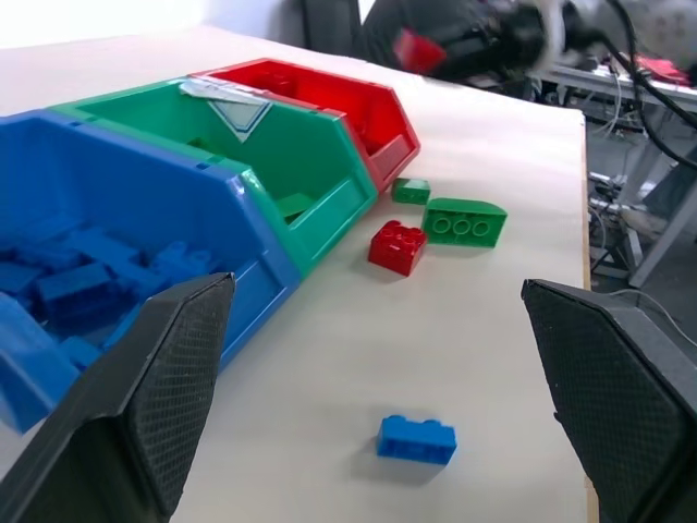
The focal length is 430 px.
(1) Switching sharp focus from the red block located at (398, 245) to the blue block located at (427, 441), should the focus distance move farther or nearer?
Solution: nearer
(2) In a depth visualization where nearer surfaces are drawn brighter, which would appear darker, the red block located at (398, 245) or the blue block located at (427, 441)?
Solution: the red block
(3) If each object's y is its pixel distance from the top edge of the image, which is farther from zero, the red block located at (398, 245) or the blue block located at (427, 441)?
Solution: the blue block
